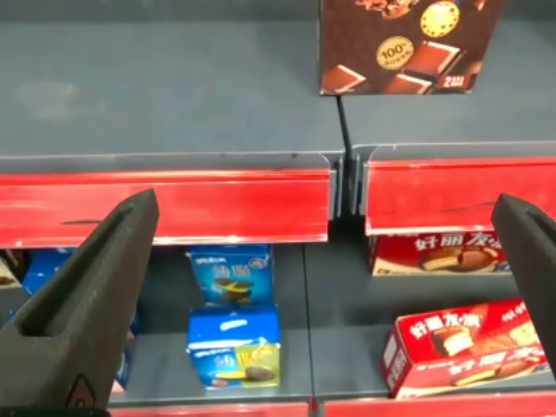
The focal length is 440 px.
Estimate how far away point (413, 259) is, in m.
0.612
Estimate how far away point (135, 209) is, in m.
0.109
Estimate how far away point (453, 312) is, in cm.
48.4
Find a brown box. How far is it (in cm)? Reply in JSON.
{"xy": [408, 27], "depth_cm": 22.3}
